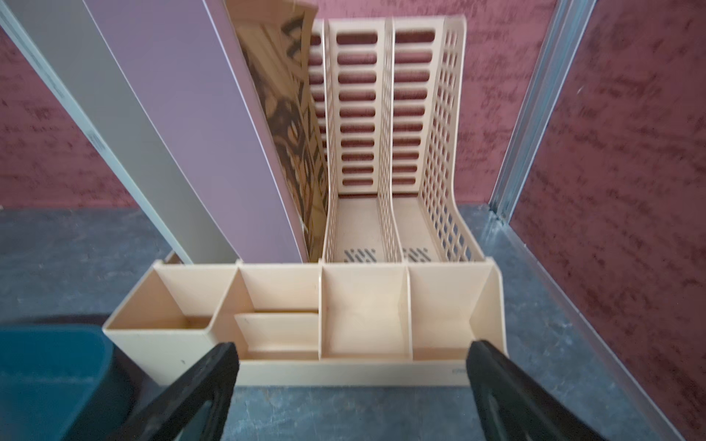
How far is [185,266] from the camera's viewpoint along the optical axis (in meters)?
0.235

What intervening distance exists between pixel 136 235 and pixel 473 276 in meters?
0.529

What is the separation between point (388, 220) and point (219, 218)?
209mm

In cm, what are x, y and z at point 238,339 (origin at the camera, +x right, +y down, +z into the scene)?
(-10.2, 10.7, 23.1)

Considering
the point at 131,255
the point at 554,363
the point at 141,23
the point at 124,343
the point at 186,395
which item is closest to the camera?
the point at 186,395

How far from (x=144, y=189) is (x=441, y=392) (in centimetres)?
31.4

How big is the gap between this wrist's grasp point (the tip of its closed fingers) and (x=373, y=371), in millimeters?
150

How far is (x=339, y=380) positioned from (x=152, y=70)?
0.266m

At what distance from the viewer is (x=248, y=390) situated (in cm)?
24.0

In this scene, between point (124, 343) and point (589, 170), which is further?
point (589, 170)

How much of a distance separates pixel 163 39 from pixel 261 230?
0.450 ft

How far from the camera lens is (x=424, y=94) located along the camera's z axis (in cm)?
38.9

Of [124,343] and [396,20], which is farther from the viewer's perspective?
[396,20]

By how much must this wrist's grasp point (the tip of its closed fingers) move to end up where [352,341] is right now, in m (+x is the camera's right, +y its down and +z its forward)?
(0.004, 0.064, 0.149)

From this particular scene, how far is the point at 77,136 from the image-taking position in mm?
455

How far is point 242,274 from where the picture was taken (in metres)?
0.238

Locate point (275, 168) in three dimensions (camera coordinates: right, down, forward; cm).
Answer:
(-5.8, -3.6, 20.2)

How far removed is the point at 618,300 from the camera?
303 millimetres

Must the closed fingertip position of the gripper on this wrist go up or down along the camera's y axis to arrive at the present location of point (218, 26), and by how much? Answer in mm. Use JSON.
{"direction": "up", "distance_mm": 155}

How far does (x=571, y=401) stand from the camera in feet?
0.746

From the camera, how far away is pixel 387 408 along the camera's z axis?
22.8 cm

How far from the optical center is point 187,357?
206mm

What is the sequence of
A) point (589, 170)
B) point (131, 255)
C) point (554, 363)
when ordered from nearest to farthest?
point (554, 363) < point (589, 170) < point (131, 255)

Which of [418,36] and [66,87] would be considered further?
[418,36]

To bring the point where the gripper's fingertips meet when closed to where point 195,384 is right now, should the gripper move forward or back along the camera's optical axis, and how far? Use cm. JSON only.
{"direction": "back", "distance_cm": 2.1}

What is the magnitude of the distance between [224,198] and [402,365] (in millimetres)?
200

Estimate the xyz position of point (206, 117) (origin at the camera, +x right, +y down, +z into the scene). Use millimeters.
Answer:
(-96, -63, 169)
